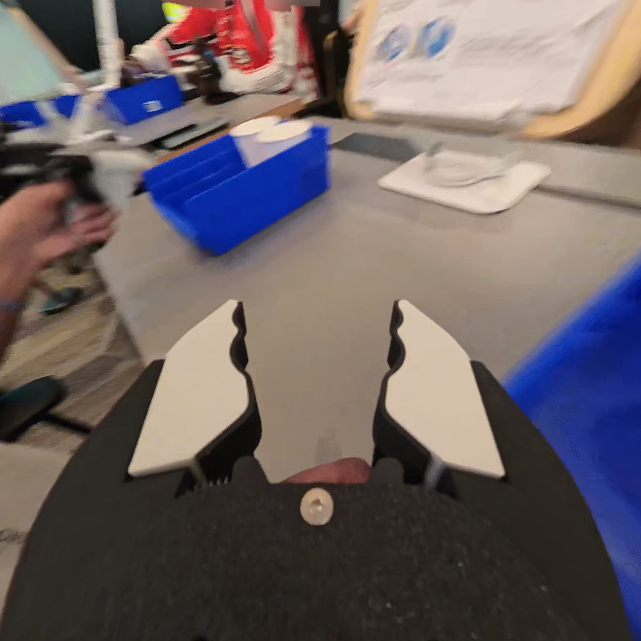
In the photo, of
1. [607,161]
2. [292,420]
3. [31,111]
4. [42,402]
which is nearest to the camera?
[292,420]

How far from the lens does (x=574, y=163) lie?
0.443m

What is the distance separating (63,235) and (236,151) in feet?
1.213

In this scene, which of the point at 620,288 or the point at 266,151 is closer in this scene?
the point at 620,288

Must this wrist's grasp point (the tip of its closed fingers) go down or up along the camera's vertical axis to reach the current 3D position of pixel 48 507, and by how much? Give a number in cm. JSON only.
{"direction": "down", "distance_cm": 4.6}

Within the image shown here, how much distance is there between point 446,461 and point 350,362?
218 millimetres

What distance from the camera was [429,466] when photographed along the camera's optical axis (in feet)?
0.205

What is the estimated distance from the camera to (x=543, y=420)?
0.212 m

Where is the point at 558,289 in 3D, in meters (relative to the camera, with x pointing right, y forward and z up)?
(0.257, 0.290, 0.033)

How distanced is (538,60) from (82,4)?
4209 mm

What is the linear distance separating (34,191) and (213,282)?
0.204 metres

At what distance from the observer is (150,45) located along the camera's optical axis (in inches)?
52.20

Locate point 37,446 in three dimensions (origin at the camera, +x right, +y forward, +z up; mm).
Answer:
(-1189, 1129, -527)

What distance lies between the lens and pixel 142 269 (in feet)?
1.526

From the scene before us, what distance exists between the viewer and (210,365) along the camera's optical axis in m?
0.085

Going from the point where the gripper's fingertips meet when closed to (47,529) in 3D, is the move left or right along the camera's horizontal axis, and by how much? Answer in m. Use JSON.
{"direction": "left", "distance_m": 0.049}

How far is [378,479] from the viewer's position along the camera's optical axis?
2.21 inches

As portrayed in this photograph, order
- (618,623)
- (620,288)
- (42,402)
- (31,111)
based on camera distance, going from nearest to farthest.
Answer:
(618,623) < (620,288) < (42,402) < (31,111)

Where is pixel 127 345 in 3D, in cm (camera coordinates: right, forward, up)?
(-102.5, 142.5, -13.2)

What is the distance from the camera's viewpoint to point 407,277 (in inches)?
13.48

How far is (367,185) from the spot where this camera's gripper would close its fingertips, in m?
0.461

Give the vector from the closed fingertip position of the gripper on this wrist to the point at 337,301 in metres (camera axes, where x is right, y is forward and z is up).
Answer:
(0.021, 0.194, 0.014)

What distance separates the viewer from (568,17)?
0.258 metres

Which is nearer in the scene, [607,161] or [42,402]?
[42,402]

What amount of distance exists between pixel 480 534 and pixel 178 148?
38.16 inches

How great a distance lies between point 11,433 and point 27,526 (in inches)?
7.96

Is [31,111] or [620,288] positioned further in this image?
[31,111]
